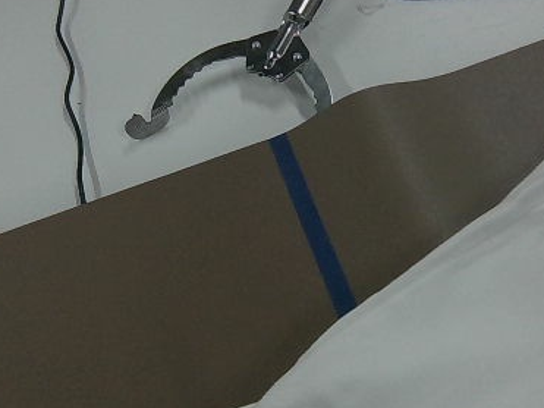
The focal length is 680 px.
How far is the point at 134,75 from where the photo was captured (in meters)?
0.565

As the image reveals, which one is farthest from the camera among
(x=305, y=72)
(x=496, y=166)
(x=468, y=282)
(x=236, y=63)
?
(x=236, y=63)

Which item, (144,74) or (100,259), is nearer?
(100,259)

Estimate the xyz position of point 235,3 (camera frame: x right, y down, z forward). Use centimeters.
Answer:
(-3.1, -17.1, 58.9)

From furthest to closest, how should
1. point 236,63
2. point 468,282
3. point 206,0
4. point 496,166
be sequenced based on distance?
point 206,0 → point 236,63 → point 496,166 → point 468,282

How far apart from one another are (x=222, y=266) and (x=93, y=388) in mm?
82

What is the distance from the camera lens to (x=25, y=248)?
361mm

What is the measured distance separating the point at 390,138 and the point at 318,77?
6.42 inches

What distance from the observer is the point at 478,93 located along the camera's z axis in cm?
36.2

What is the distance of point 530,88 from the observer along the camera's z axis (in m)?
0.358

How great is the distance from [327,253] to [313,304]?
27 millimetres

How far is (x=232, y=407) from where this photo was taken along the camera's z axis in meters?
0.298

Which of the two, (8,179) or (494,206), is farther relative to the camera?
(8,179)

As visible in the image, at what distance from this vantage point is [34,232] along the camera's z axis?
1.197 ft

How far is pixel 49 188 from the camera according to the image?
1.695 ft

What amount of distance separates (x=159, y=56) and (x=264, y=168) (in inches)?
9.91

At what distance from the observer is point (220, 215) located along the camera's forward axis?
35.0 centimetres

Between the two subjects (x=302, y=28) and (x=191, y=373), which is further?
(x=302, y=28)

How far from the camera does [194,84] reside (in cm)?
54.7

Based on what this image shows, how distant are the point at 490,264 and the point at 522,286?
17 millimetres

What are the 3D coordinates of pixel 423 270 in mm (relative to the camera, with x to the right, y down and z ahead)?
(68, 30, 305)

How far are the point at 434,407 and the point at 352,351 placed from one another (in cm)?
4.1

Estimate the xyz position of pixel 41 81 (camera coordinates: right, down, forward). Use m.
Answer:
(-0.193, -0.102, 0.580)
